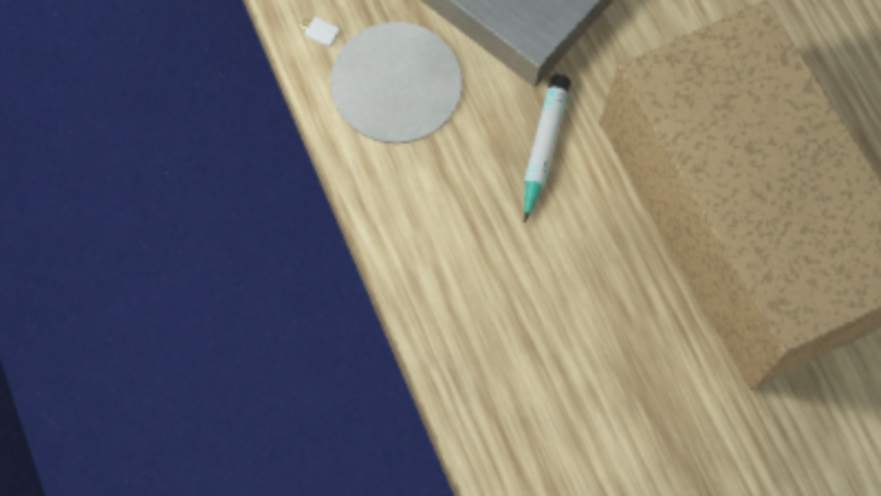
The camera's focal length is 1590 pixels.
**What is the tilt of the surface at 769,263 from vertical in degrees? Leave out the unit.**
90

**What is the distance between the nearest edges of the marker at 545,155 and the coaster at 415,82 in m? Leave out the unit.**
0.06

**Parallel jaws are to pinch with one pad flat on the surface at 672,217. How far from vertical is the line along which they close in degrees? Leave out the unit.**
90

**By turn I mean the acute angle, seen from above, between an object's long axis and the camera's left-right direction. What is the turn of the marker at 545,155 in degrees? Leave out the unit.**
75

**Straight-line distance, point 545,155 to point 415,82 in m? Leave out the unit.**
0.10

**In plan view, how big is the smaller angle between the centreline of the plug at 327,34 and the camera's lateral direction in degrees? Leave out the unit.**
27

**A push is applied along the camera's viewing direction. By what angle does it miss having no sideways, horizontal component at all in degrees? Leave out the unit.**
18

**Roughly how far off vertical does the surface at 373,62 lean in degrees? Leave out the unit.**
90

